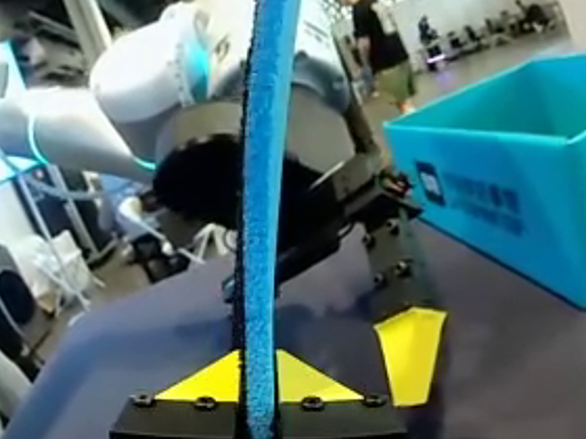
Can you see whether point (x=438, y=360) or the insole located at (x=275, y=53) is farther from the camera? Use a full sentence.
Of point (x=438, y=360) and the insole located at (x=275, y=53), the one with the larger depth is point (x=438, y=360).
Point (x=545, y=289) vs point (x=551, y=159): is the first one nearer the camera?
Nope.
For the log: distance between point (x=421, y=28) and the insole located at (x=275, y=53)? Answer in metres. A rough figure will do. Use a full sentence.
The insole located at (x=275, y=53) lies at a distance from point (x=421, y=28) of about 7.78 meters.
Not the pixel distance, the real one: how far is point (x=229, y=381) from point (x=545, y=289)? Answer in metres. A rough figure will do. Tell me briefly.
The 3D distance between point (x=229, y=381) and point (x=545, y=289) comes to 0.35 meters.
What is the distance between the camera and point (x=74, y=414)? Answer in metres. A rough figure will do. Tell me briefly.
Point (x=74, y=414) sits 0.46 meters from the camera.
What is the depth value of point (x=229, y=381)? Answer in metres. A rough figure will do. Tell me briefly.
The range from the camera to point (x=229, y=381) is 0.09 meters.
